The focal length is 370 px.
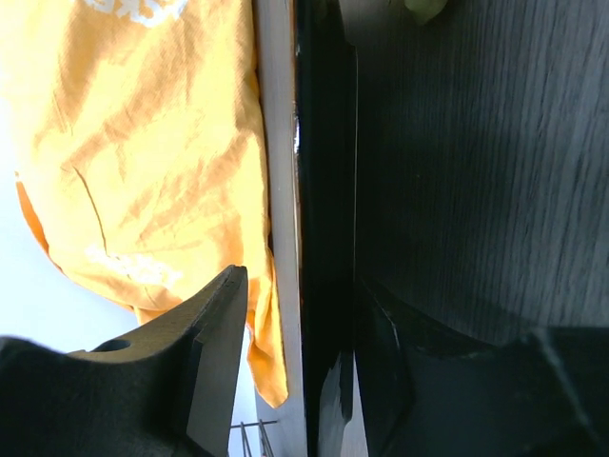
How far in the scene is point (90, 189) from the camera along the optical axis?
42.0 centimetres

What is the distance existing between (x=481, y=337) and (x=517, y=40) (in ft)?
0.316

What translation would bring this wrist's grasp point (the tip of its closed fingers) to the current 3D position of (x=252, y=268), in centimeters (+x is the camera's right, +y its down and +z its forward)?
(-5.9, 2.7, 29.0)

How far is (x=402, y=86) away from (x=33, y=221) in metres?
0.556

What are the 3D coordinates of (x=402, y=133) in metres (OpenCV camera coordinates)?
(0.042, -0.042, 0.162)

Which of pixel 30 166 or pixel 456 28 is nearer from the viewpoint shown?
pixel 456 28

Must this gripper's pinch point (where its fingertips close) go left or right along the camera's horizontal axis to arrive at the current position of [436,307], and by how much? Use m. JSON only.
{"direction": "right", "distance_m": 0.058}

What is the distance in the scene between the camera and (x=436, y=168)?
0.474 ft

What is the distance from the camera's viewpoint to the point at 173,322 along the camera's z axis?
0.089 meters

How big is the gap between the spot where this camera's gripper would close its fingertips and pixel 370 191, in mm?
70

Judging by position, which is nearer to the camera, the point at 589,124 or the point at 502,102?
the point at 589,124

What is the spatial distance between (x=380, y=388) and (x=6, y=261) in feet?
2.216

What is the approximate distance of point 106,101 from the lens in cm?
37.1

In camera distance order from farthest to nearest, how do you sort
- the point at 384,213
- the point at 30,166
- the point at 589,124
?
the point at 30,166 > the point at 384,213 > the point at 589,124

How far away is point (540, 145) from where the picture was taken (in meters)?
0.102

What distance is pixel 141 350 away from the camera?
6.7 centimetres

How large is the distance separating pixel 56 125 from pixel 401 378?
442 millimetres

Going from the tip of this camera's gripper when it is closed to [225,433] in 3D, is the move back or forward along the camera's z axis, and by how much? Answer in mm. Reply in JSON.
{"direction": "back", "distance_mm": 38}

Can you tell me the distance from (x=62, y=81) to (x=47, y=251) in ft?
0.900

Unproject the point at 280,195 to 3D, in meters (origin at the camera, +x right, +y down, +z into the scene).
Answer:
(-0.024, -0.034, 0.361)

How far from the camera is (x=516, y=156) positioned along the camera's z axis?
110 mm

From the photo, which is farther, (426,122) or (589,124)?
(426,122)

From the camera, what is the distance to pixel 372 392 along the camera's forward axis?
102 millimetres

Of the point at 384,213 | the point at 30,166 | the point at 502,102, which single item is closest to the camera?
the point at 502,102

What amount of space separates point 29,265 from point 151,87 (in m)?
0.403

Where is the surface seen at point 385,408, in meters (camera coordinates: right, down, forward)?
(0.019, 0.042, 0.087)

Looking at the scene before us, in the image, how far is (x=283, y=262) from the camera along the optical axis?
38.8 centimetres
